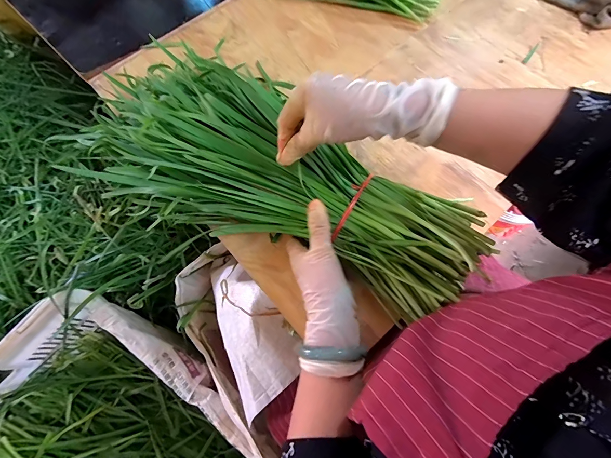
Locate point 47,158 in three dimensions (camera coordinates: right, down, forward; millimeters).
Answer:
(-581, -160, 678)

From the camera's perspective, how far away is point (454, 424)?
0.183 m

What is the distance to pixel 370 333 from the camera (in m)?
0.372

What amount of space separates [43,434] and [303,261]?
24.41 inches

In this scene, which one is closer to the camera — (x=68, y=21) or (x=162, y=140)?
(x=162, y=140)

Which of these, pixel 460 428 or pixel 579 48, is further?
pixel 579 48

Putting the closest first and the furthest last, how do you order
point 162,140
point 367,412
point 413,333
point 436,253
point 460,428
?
point 460,428, point 367,412, point 413,333, point 436,253, point 162,140

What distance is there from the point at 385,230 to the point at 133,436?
59.8 cm

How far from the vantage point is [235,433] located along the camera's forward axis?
459mm

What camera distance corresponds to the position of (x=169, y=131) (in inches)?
14.69

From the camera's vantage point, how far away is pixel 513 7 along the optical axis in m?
0.566

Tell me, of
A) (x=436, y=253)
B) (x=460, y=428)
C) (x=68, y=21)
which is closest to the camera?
(x=460, y=428)

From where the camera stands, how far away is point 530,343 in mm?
194

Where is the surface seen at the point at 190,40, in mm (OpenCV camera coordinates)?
(-206, -338, 540)

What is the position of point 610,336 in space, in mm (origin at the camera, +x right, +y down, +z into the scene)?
(176, 62, 173)

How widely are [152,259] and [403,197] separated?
19.83 inches

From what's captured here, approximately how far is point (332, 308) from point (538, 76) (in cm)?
54.6

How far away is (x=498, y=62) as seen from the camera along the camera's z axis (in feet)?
1.693

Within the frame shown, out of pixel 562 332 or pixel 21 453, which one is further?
pixel 21 453

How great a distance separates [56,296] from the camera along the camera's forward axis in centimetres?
53.0

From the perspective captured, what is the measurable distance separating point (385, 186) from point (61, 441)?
0.704m

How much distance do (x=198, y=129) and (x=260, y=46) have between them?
261 millimetres

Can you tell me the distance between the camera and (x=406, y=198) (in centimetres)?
33.1
